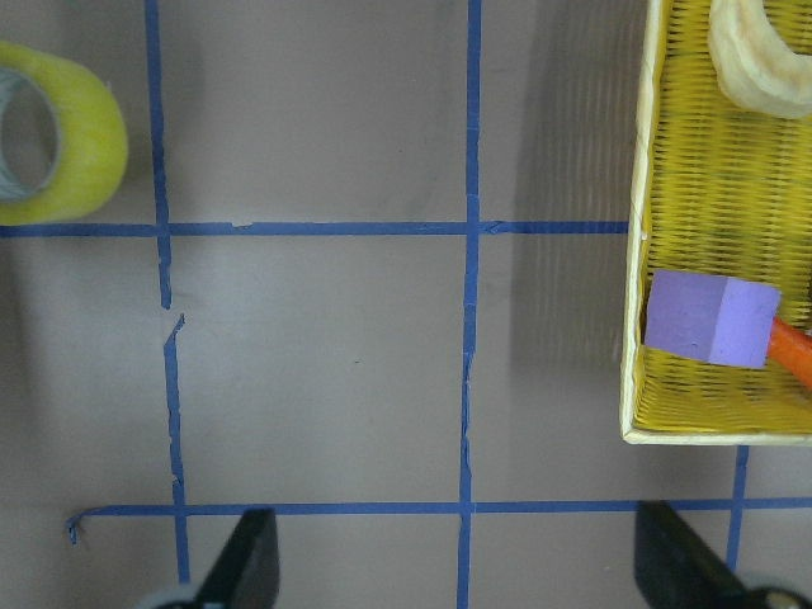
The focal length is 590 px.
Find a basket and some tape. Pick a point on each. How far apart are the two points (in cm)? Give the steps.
Basket: pixel (723, 171), depth ≈ 45.3 cm
Tape: pixel (85, 174), depth ≈ 37.5 cm
Gap across the image ≈ 45.0 cm
Depth gap = 45.3 − 37.5 = 7.8 cm
Total distance = √(gap across the image² + depth gap²) = √(45.0² + 7.8²) = 45.7 cm
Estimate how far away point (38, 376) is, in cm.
47.8
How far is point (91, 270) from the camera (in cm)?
46.6
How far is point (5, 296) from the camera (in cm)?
46.8
